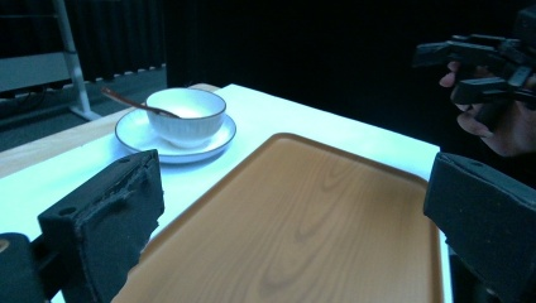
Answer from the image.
### Based on this photo, what's the distance between the tray near [307, 230] and the bowl near [197, 105] (mm)? Number only.
270

### From this photo, how wide is the bowl near [197, 105] (mm)? Number only.
100

